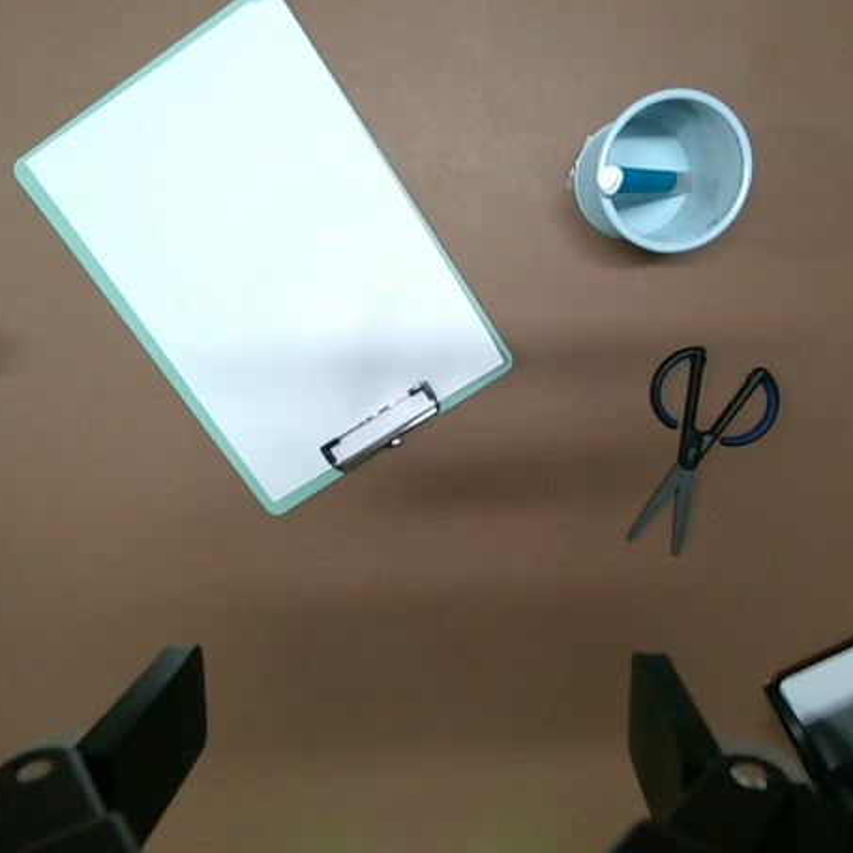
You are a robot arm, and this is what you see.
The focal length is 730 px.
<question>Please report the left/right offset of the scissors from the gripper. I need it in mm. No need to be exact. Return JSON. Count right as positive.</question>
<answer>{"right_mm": 183}</answer>
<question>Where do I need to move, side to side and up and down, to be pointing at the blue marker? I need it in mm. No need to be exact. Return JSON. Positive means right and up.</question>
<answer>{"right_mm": 94, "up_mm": 155}</answer>
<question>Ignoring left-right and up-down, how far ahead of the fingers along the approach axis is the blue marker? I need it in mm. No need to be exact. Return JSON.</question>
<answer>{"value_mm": 247}</answer>
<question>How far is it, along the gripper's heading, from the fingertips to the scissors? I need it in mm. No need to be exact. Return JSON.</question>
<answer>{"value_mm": 384}</answer>
